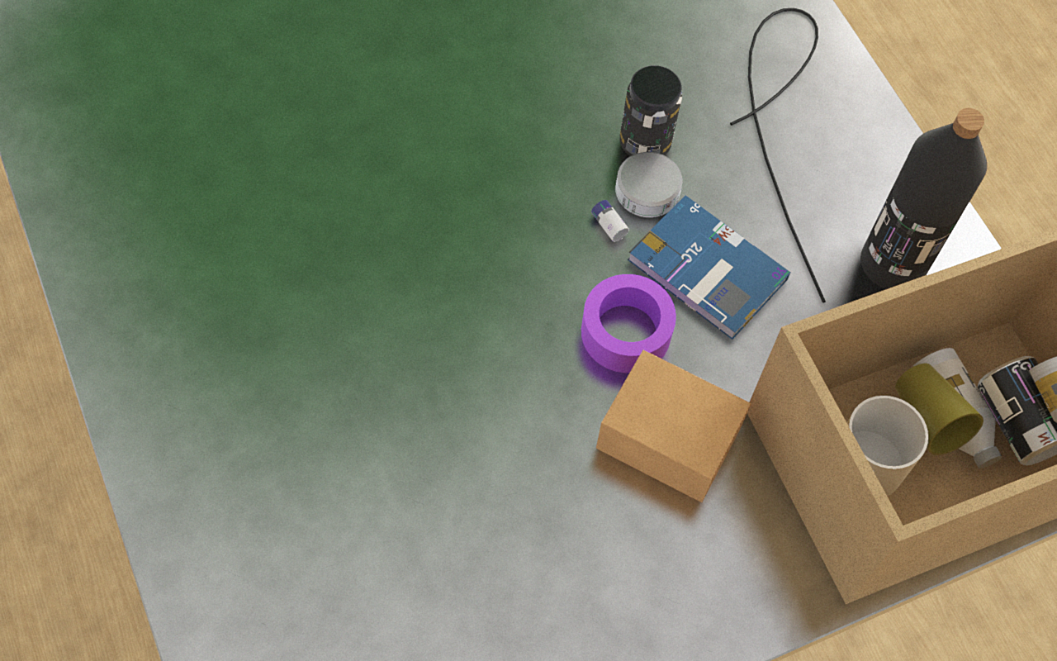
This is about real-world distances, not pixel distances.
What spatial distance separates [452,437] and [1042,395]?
0.683 metres

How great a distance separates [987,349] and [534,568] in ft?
2.096

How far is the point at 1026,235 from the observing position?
2.923 m

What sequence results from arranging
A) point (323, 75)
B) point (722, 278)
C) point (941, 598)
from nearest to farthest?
point (722, 278) → point (323, 75) → point (941, 598)

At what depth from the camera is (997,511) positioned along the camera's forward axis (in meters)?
1.464

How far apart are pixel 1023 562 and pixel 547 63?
1.373 m

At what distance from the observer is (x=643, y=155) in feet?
5.979

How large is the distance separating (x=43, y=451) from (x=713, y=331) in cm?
145.9

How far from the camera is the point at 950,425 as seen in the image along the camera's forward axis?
1638mm

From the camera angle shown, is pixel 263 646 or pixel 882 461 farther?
pixel 882 461

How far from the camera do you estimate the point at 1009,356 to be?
1.742 m

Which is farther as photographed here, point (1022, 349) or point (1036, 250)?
point (1022, 349)

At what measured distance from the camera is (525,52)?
6.357 ft

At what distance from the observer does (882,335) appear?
1.614 m

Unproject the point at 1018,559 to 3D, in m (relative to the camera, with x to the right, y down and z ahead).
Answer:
(0.914, 0.427, 2.592)

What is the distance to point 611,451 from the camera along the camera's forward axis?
5.418ft

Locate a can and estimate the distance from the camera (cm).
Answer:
[1021,410], 160.0 cm

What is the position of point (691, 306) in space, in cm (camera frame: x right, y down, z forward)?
(20.6, -3.1, 175.9)
